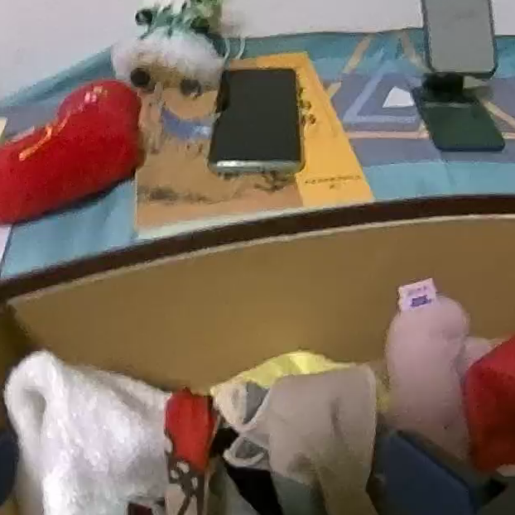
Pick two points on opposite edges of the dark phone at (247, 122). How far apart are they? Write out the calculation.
Physical size ≈ 7.5 cm
Opposite edges: (213, 122), (301, 122)
Apparent size = 301 - 213 = 88 px
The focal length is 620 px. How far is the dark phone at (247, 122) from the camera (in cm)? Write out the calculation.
Depth = focal length · physical size / apparent size = 620 · 7.5 / 88 = 52.8 cm
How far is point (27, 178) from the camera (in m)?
0.450
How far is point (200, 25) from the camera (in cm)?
52.7
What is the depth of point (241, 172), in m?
0.467
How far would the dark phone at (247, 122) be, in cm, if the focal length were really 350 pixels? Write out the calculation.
Depth = focal length · physical size / apparent size = 350 · 7.5 / 88 = 29.8 cm
